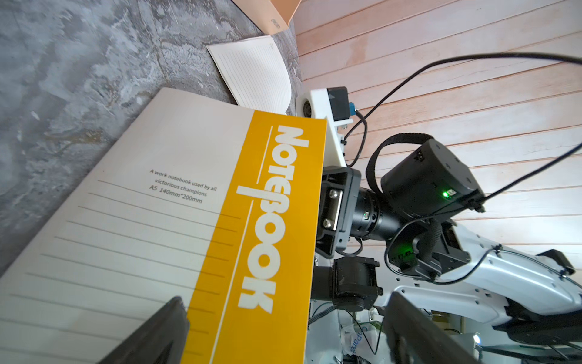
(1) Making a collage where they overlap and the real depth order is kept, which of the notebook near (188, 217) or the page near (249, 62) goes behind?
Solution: the page
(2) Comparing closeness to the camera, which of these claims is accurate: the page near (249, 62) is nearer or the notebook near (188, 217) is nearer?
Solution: the notebook is nearer
